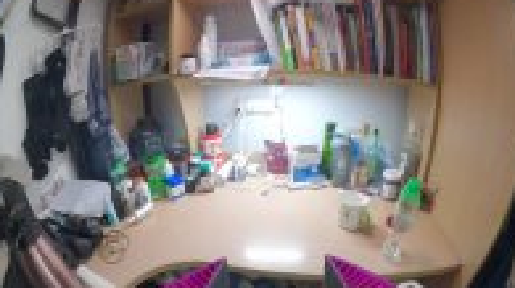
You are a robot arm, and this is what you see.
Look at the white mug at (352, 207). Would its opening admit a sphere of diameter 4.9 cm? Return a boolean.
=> True
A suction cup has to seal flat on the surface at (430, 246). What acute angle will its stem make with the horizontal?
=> About 90°.
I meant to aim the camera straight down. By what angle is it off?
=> About 73°.
